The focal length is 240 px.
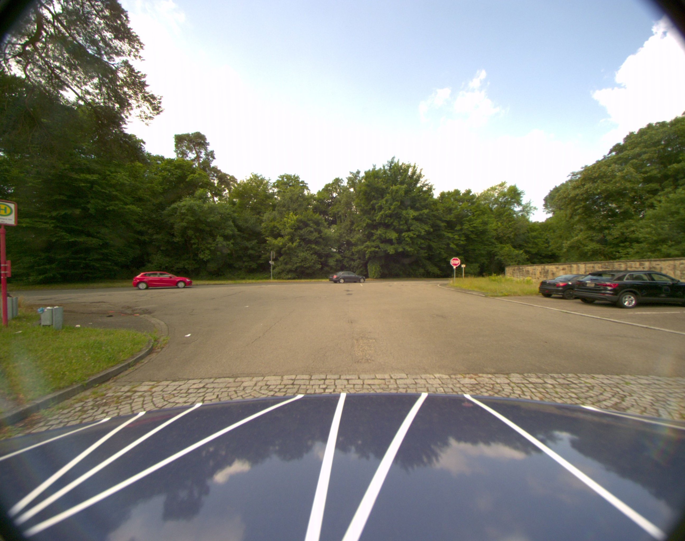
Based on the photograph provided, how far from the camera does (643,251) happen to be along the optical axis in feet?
72.6

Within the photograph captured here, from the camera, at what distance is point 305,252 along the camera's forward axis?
37.6 m

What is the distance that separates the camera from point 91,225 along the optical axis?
2346 cm

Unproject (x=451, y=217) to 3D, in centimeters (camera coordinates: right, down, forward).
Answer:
(1878, -967, 4185)

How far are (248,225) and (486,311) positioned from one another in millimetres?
36359

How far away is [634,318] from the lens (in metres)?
8.71

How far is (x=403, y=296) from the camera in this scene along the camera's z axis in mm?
14592

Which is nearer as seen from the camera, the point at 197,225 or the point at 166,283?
the point at 166,283

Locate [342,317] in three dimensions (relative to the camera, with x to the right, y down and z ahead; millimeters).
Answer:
(-51, 1552, 8412)

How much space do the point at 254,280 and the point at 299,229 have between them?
11338mm

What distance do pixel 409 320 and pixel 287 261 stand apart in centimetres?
3214

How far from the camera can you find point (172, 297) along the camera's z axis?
1561cm

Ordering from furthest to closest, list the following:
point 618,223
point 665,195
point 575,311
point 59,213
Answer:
point 618,223 → point 665,195 → point 59,213 → point 575,311

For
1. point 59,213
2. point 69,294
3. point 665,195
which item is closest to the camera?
point 69,294

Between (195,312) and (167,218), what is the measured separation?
24.1 metres

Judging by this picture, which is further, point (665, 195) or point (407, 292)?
point (665, 195)

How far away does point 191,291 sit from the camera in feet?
62.0

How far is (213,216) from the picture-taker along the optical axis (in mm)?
30858

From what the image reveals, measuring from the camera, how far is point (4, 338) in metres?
5.79

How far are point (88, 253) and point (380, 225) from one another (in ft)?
113

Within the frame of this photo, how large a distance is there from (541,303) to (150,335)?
16.8 m

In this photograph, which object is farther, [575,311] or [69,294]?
[69,294]

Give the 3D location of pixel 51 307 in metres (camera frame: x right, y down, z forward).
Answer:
(-14.58, 1.69, 12.01)
